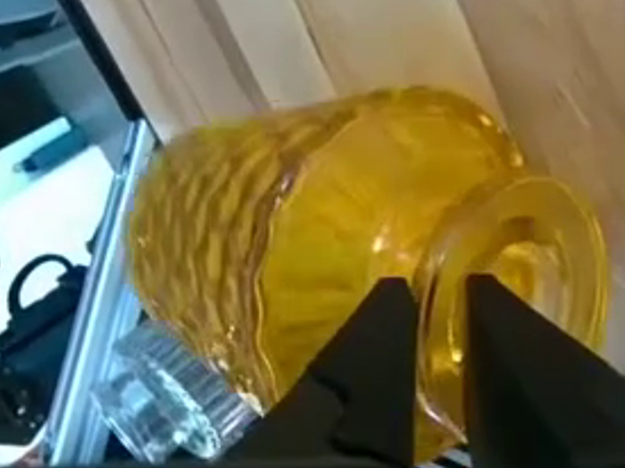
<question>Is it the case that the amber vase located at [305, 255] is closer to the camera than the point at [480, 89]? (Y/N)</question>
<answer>Y</answer>
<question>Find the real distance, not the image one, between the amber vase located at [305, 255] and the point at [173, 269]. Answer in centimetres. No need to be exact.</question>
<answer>4 cm</answer>
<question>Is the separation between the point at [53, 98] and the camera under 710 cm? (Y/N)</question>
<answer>Y</answer>
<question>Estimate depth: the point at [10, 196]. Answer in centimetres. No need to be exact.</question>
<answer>307 cm</answer>
